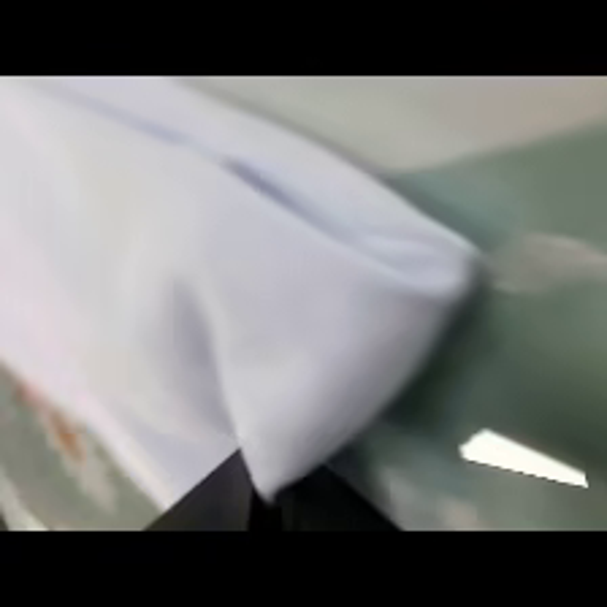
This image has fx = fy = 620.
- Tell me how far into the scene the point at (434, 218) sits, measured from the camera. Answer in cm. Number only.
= 12.5
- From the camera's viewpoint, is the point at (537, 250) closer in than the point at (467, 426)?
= yes
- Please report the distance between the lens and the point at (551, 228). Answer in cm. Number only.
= 10.7
